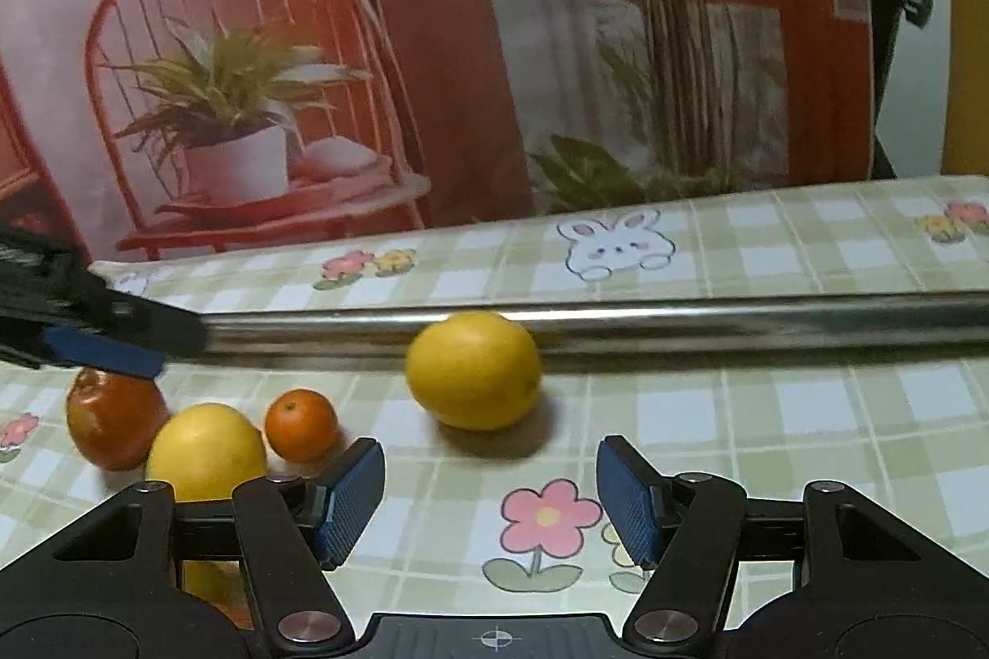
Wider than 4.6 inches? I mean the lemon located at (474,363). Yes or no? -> No.
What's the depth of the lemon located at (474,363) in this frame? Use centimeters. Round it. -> That's 26 centimeters.
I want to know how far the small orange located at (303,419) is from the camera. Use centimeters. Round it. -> The depth is 28 centimeters.
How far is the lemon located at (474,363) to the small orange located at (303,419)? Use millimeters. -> About 91 millimeters apart.
